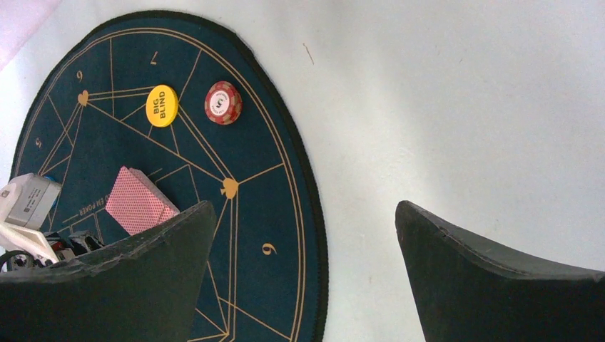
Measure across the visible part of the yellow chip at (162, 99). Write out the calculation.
Actual size ≈ 5.1 cm
Opposite edges: (162, 84), (162, 127)
Apparent size = 127 − 84 = 43 px
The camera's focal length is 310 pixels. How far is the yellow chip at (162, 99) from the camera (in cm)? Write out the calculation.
Distance from the camera = focal length × actual size ÷ apparent size = 310 × 5.1 ÷ 43 = 36.8 cm
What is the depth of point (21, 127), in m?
0.519
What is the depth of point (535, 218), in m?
0.217
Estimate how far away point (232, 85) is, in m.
0.326
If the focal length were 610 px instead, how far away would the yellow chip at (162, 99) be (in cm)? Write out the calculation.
Distance from the camera = focal length × actual size ÷ apparent size = 610 × 5.1 ÷ 43 = 72.3 cm
